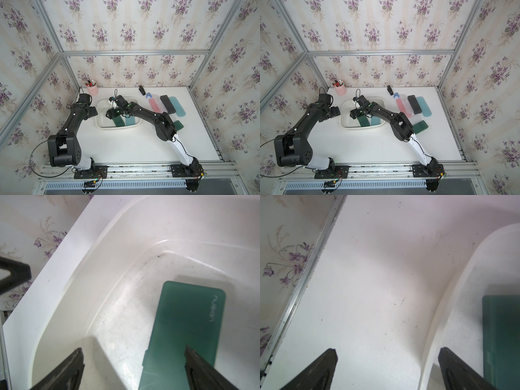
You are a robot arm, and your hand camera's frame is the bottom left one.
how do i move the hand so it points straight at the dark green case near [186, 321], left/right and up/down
About 58 millimetres to the right and 4 millimetres up.

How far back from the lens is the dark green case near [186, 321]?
Depth: 124 millimetres.

